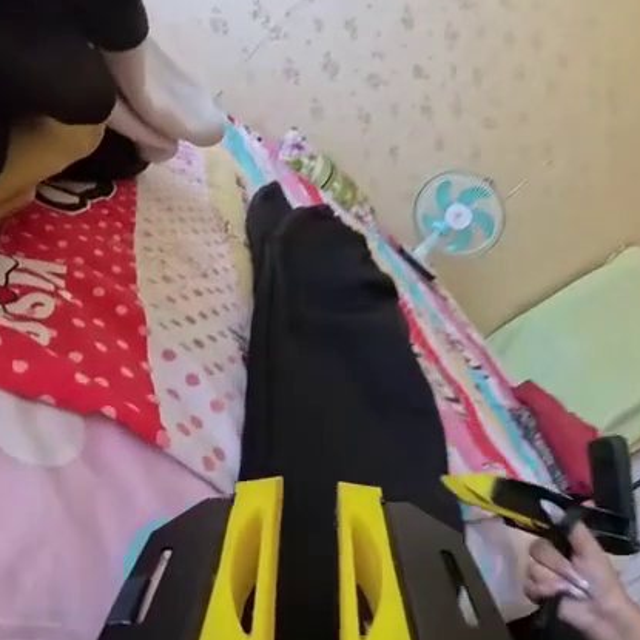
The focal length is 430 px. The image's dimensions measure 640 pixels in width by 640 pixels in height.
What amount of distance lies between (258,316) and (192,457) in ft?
0.642

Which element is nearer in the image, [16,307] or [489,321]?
[16,307]

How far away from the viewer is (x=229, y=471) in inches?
9.08

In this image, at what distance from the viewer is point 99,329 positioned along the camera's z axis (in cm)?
25.4

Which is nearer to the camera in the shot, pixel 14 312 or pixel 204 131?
pixel 14 312

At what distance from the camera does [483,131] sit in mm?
1917

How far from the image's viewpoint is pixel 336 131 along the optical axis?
1.779 m

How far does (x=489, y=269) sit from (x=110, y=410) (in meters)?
2.488

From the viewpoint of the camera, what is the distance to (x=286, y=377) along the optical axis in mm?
348

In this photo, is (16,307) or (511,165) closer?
(16,307)

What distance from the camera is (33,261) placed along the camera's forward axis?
0.281 metres

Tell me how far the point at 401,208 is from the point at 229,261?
5.581 ft

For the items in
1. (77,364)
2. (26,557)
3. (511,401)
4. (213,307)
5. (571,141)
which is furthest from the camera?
(571,141)

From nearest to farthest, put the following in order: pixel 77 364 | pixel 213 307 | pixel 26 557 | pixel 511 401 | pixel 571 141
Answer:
1. pixel 26 557
2. pixel 77 364
3. pixel 213 307
4. pixel 511 401
5. pixel 571 141

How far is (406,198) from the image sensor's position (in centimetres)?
204.1

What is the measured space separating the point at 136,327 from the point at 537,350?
8.671 feet

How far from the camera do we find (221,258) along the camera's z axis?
1.613 ft

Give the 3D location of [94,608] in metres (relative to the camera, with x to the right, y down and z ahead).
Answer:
(-0.101, 0.116, 0.143)

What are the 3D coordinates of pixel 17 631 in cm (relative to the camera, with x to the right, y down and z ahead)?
(-13.0, 11.4, 12.0)

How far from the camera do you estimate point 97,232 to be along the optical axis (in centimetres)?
37.2

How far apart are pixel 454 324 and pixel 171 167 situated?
1147mm

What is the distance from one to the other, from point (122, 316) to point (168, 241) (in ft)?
0.579

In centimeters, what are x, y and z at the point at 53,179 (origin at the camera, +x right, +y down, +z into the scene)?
(-26.0, -16.4, 40.3)
